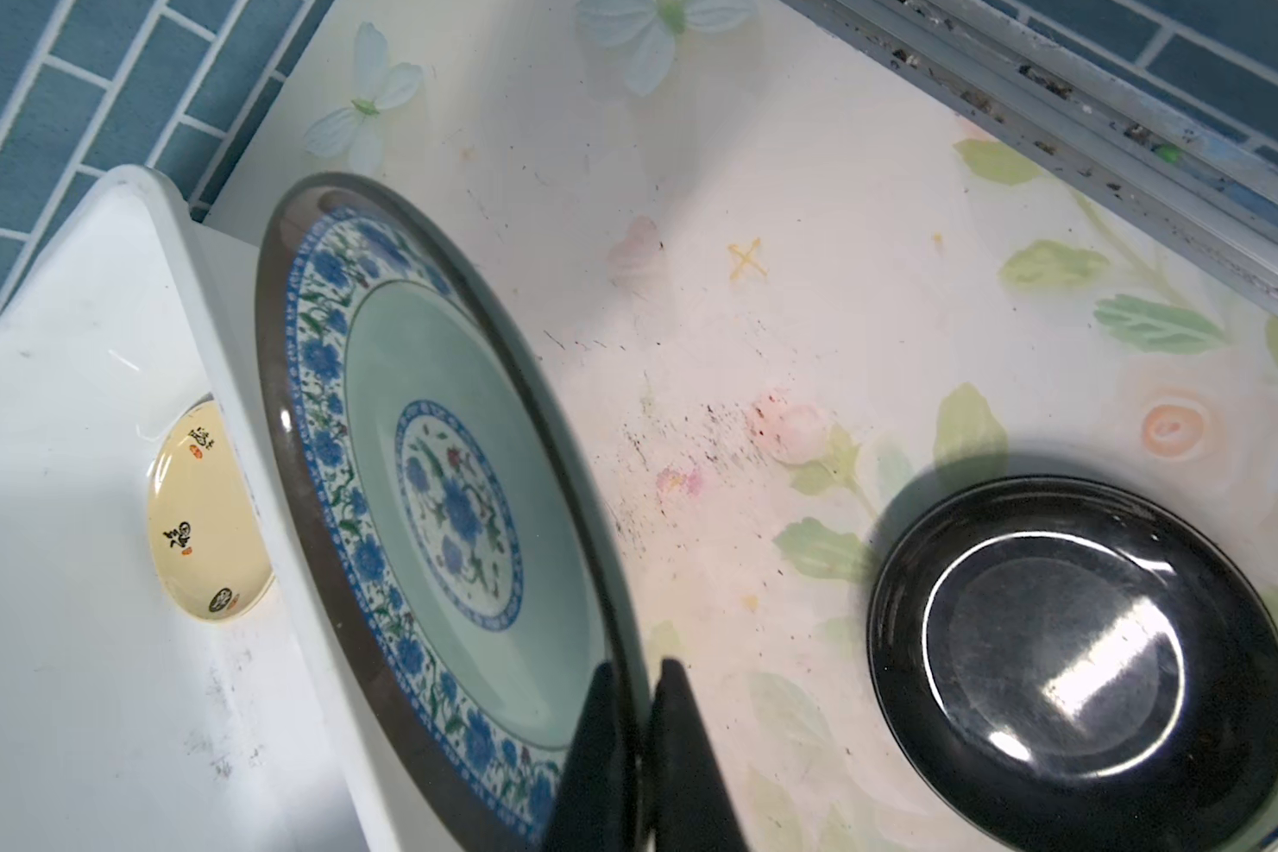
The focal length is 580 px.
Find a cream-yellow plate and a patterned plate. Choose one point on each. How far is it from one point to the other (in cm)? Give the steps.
Cream-yellow plate: at (211, 562), depth ≈ 43.9 cm
Patterned plate: at (431, 469), depth ≈ 14.1 cm
Difference in the image plane ≈ 29.4 cm
Depth difference = 43.9 − 14.1 = 29.8 cm
Straight-line distance = √(difference in the image plane² + depth difference²) = √(29.4² + 29.8²) = 41.9 cm
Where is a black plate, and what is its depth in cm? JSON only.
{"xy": [1080, 677], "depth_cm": 26.0}
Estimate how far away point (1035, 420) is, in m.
0.28
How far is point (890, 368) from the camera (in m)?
0.30
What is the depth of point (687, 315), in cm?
34.0
